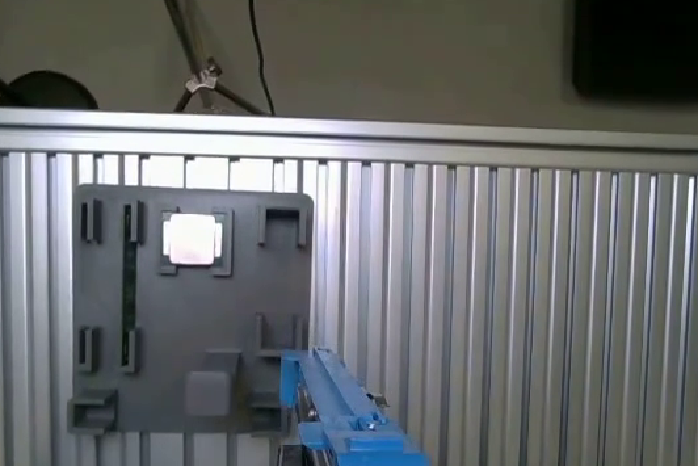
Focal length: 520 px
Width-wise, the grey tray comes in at 20.3 cm.
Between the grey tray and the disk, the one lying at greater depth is the grey tray.
